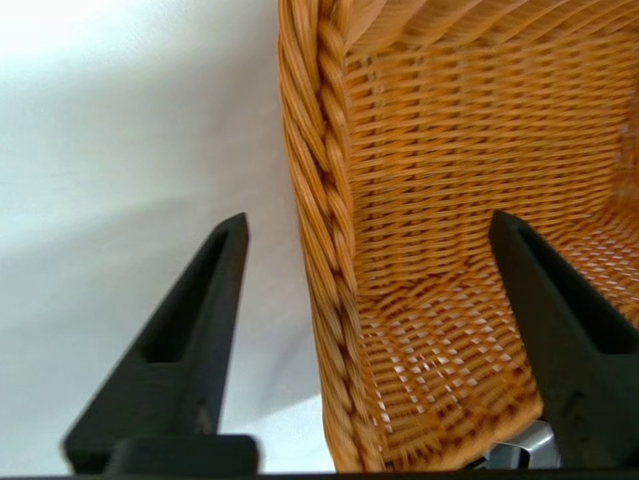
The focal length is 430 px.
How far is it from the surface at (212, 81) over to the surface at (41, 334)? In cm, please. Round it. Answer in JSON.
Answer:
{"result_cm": 12}
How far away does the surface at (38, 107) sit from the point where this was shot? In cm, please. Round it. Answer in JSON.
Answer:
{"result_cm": 15}
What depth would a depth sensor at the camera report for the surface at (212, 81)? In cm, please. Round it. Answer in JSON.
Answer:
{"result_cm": 17}
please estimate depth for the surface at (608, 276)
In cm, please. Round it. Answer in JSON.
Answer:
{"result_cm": 24}
